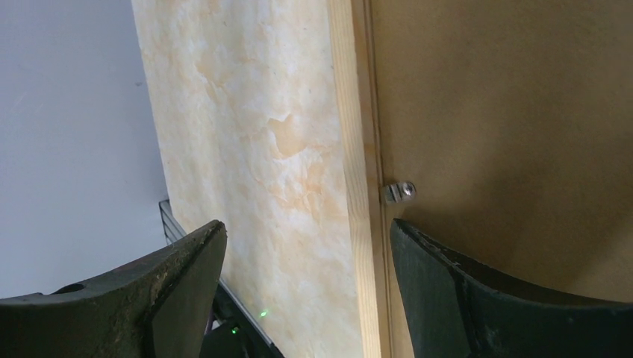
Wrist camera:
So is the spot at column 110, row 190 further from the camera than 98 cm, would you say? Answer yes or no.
No.
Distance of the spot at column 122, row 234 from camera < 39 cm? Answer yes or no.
No.
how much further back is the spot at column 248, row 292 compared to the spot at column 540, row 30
27.4 cm.
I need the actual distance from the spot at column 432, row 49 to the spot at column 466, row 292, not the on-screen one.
8.4 cm.
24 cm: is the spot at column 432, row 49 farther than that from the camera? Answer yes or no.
No.
